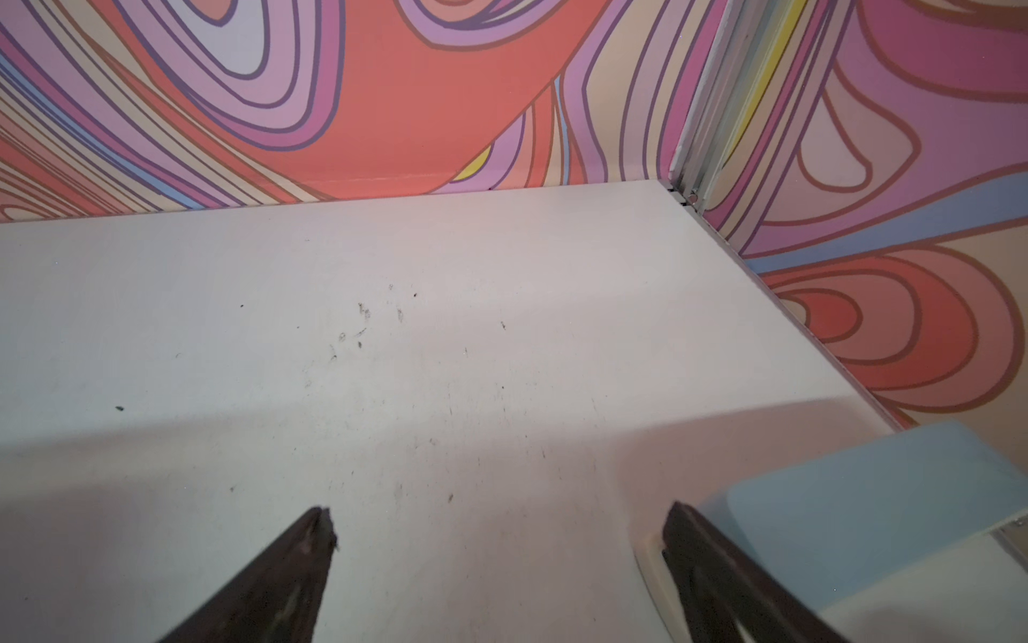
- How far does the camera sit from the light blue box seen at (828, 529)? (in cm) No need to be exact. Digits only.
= 11
